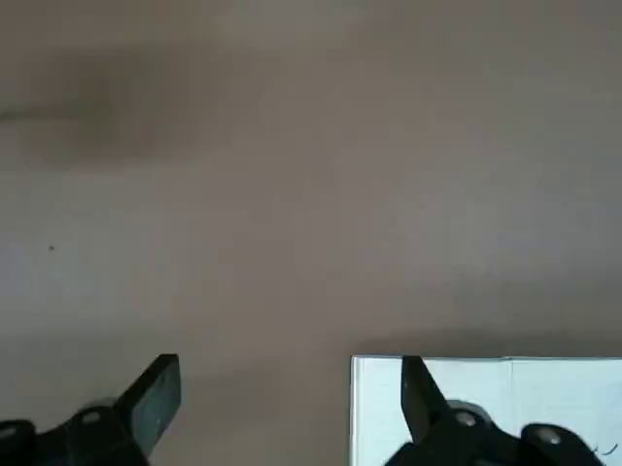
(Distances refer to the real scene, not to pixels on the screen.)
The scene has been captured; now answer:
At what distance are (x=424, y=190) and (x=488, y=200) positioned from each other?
6.4 cm

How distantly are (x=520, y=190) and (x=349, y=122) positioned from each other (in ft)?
0.59

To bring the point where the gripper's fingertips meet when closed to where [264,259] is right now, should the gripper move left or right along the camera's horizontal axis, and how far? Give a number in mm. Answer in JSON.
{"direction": "left", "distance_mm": 36}

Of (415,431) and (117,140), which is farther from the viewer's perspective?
(117,140)

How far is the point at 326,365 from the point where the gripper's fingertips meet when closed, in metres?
0.20

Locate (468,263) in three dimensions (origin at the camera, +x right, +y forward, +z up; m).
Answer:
(0.149, 0.359, -0.024)

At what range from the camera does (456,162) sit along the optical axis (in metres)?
0.37

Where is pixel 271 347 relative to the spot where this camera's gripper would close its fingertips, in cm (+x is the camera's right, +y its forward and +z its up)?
(-2.9, 18.6, -4.8)

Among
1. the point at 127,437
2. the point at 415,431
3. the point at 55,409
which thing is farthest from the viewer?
the point at 55,409

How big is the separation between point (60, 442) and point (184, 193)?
282 millimetres

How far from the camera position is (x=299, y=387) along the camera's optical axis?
1.113 feet

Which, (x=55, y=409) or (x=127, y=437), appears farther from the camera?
(x=55, y=409)

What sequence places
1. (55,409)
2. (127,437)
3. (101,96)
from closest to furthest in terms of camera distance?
1. (127,437)
2. (55,409)
3. (101,96)

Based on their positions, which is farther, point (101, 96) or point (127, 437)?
point (101, 96)

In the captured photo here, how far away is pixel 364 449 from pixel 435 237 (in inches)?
7.95

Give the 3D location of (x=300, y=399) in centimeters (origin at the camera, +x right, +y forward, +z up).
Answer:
(-1.1, 33.8, -14.5)

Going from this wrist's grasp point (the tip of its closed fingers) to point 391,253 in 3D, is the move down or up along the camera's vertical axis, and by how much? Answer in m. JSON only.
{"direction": "up", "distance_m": 0.036}

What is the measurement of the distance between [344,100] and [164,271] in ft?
0.77

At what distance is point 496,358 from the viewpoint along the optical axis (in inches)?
13.63

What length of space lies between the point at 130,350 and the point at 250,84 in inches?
10.73

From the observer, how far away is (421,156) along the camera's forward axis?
14.42 inches

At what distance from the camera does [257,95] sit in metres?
0.37

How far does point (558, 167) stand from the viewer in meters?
0.37

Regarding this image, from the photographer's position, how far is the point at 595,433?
335 millimetres

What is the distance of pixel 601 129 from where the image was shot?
1.235 feet

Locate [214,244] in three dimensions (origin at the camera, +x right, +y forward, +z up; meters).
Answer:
(-0.091, 0.349, -0.005)

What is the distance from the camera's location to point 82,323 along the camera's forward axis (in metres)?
0.34
